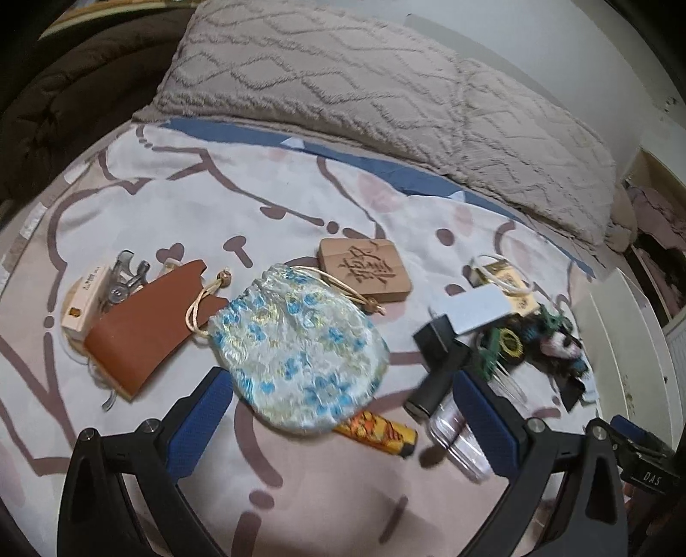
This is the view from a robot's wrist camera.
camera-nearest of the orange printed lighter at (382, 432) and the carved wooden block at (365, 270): The orange printed lighter.
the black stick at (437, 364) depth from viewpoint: 19 centimeters.
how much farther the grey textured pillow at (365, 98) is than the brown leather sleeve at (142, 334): 26 centimeters.
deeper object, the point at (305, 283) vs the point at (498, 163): The point at (498, 163).
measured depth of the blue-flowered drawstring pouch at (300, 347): 15 centimeters.
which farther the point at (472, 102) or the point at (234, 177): The point at (472, 102).
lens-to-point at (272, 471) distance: 12 centimeters.
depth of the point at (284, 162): 28 centimeters.
